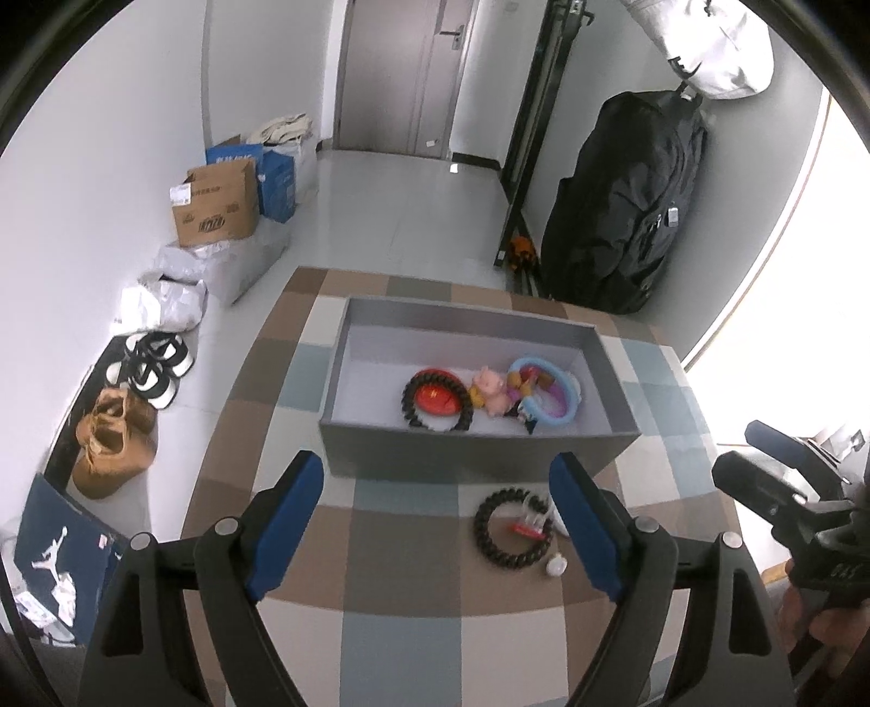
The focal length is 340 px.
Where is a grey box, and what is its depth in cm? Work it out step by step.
Location: (387, 340)
Endpoints: (474, 482), (490, 310)
Size in the image = √((490 - 474)² + (482 - 310)²) = 173 px
Physical size ≈ 11.4 cm
Depth = focal length × physical size / size in the image = 340 × 11.4 / 173 = 22.4 cm
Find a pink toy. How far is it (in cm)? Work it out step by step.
Location: (488, 381)
Endpoints: (483, 367), (504, 414)
Size in the image = √((504 - 483)² + (414 - 367)²) = 51 px
Physical size ≈ 3.7 cm
Depth = focal length × physical size / size in the image = 340 × 3.7 / 51 = 24.7 cm
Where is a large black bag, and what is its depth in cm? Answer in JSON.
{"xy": [617, 214], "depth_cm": 41.2}
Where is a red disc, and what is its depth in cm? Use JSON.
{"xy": [433, 398], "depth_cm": 23.4}
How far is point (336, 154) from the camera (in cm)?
194.4
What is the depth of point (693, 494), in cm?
21.3
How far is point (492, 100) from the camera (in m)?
1.714
